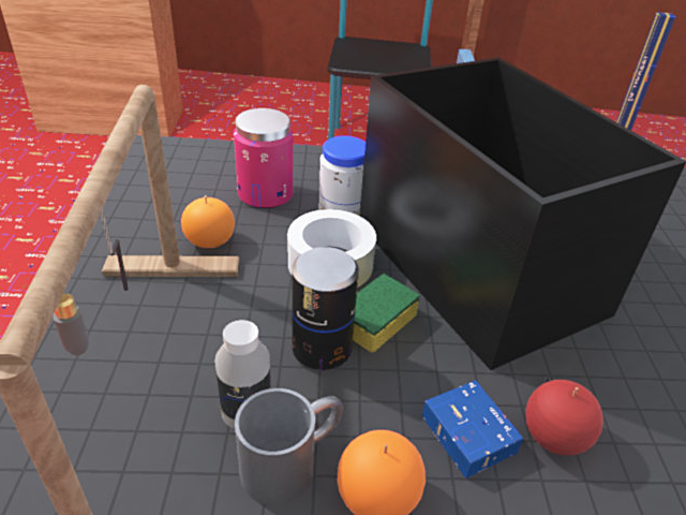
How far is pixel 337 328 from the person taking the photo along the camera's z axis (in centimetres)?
59.9

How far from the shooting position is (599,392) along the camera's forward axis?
633 mm

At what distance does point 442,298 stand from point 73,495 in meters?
0.433

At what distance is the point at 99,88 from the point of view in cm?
268.7

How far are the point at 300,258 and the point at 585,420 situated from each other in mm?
307

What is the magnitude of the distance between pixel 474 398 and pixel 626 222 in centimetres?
24.1

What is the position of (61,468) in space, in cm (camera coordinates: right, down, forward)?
(-17.8, 13.4, 38.6)

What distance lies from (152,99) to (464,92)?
40.3 cm

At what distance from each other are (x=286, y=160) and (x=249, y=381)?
388 millimetres

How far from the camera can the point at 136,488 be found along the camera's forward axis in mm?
527

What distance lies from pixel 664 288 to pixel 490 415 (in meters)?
0.370

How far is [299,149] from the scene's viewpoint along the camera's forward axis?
101.2cm

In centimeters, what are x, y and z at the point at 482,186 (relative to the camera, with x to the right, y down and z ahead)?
(13.8, -7.0, 57.8)

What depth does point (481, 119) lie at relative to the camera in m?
0.835

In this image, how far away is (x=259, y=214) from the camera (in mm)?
859

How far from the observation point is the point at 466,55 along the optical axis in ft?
8.583

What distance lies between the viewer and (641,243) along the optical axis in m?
0.647

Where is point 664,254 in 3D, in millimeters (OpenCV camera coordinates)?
(462, -4, 834)
